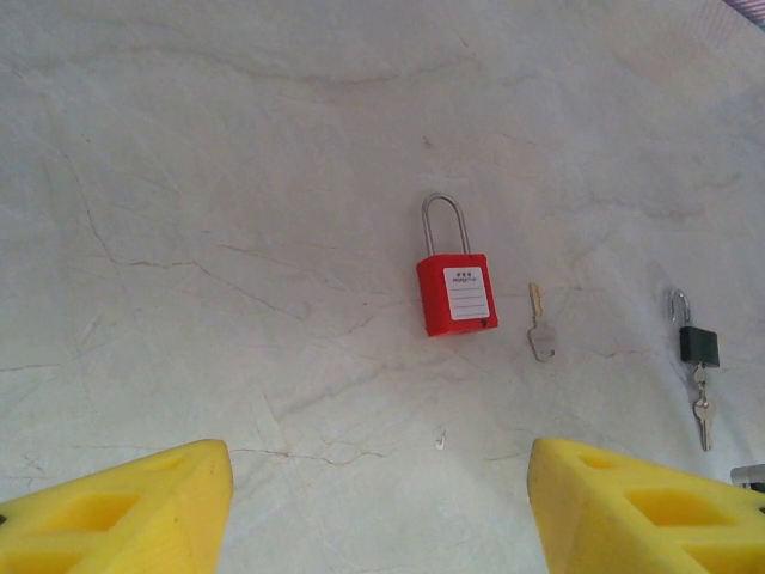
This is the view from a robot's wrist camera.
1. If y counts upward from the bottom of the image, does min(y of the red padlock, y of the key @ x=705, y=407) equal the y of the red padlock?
no
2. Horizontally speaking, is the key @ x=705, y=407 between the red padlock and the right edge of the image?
yes
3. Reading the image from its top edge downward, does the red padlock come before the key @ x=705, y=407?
yes
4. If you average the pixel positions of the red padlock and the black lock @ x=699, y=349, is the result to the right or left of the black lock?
left
